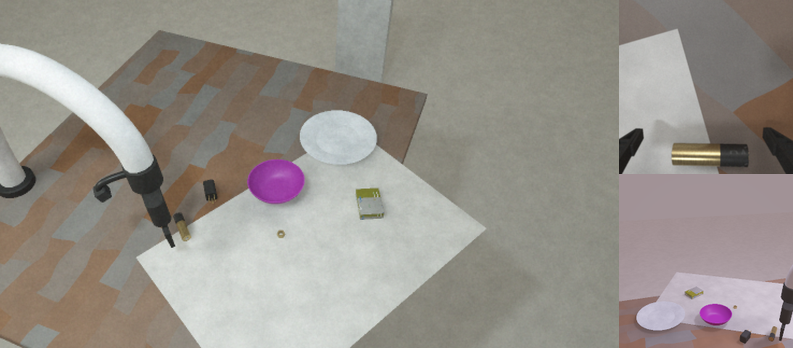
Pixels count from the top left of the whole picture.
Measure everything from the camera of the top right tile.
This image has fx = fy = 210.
How far must the end effector move forward until its tips are level with the battery?
0.010 m

What two moves in the plane perpendicular to the gripper's axis would put the TCP in line with the battery?
0.007 m right; 0.027 m down

